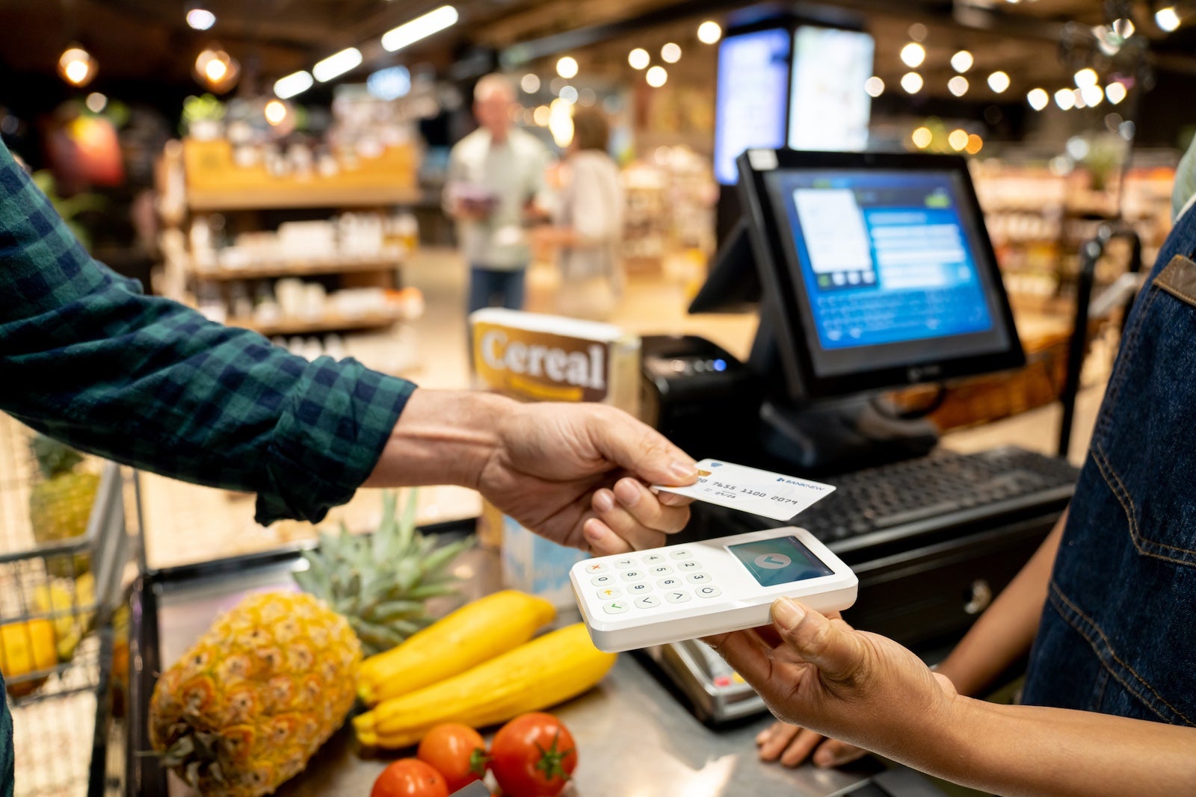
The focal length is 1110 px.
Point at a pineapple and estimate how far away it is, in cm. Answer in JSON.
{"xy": [382, 576], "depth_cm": 91.3}
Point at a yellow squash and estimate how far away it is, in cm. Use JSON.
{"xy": [492, 689], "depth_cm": 83.1}
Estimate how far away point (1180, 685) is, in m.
0.658
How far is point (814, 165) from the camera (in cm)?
99.3
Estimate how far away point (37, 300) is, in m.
0.758
